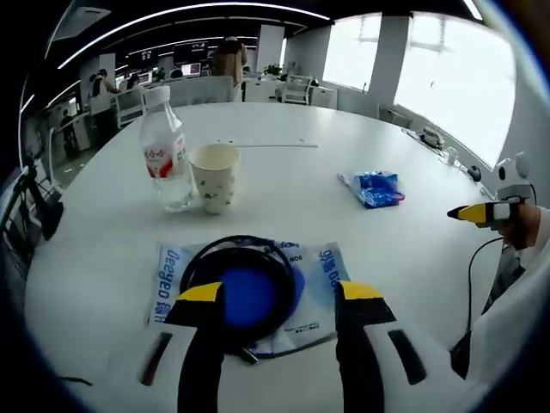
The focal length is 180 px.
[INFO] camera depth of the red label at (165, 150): 17.2 centimeters
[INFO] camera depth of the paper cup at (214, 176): 19.8 centimeters
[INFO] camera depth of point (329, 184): 34.0 centimeters
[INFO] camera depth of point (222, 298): 9.3 centimeters
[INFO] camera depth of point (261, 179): 32.5 centimeters
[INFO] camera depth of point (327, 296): 16.5 centimeters
